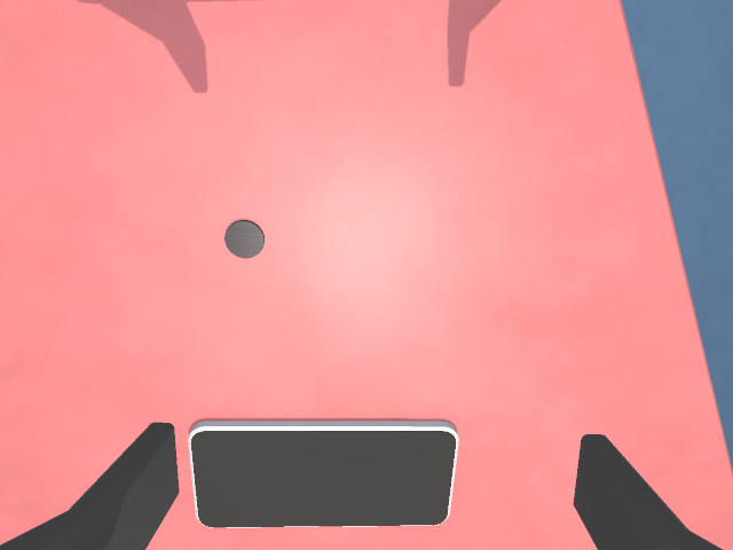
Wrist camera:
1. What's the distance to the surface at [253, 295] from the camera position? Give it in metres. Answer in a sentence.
The surface at [253, 295] is at a depth of 0.289m.
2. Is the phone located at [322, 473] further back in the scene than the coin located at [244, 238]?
Yes
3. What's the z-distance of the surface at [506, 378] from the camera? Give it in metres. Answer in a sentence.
The distance between the camera and the surface at [506, 378] comes out to 0.316m.
